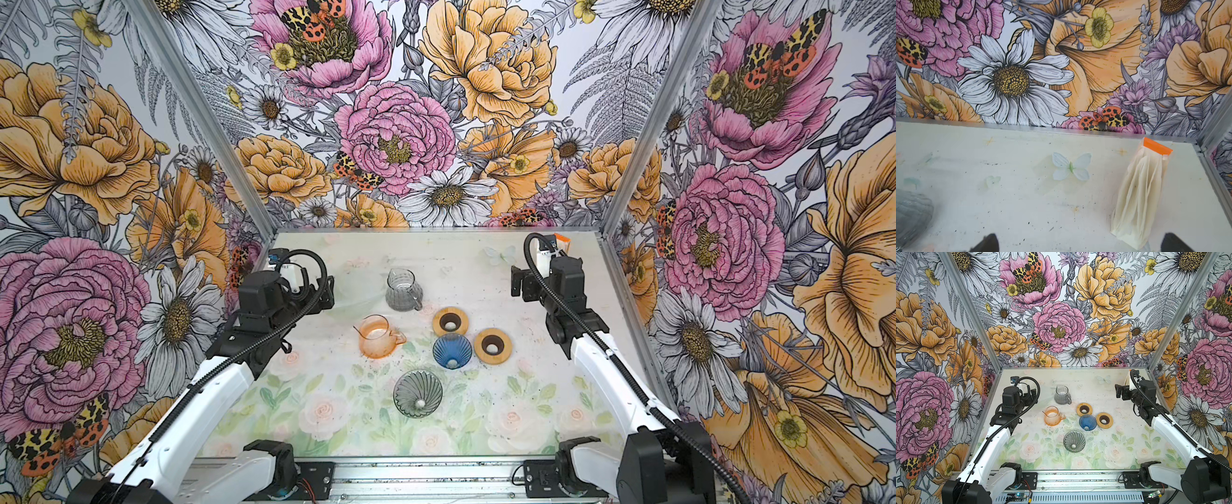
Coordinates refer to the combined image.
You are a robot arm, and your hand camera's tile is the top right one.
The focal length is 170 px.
**Question:** Relative to my fingertips, how far to the side is the coffee filter pack at pixel [1140, 196]?
1: 100 mm left
2: 100 mm right
**Answer:** 2

**Question:** How far must I push the gripper forward so the fingertips line up with the coffee filter pack at pixel [1140, 196]?
1: 144 mm
2: 98 mm
3: 213 mm
4: 67 mm
**Answer:** 1

